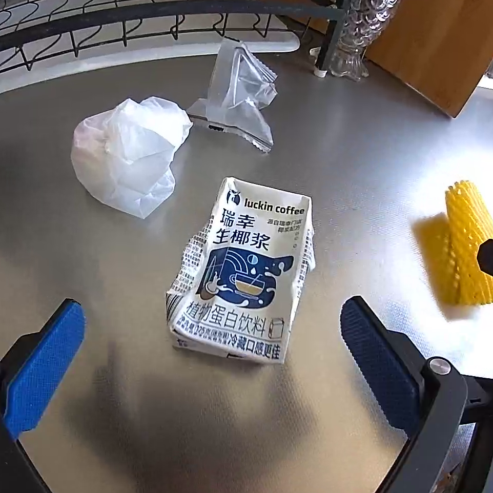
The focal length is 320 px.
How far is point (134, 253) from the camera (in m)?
0.161
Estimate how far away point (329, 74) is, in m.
0.286
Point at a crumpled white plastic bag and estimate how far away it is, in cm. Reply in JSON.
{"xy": [127, 154], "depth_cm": 15.0}
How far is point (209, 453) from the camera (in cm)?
10.9
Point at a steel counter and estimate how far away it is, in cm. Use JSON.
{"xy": [8, 251], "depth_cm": 15.2}
